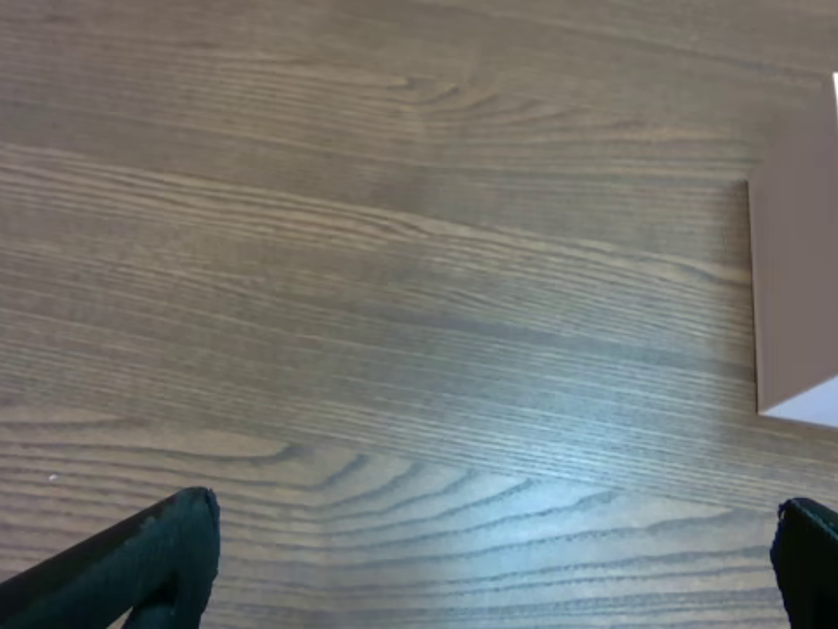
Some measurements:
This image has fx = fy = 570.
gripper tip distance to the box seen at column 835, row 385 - 10.3 inches
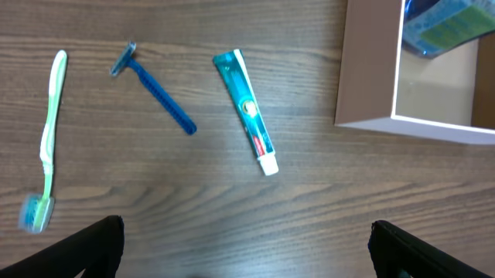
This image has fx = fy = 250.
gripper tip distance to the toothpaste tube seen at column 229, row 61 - 8.7 inches
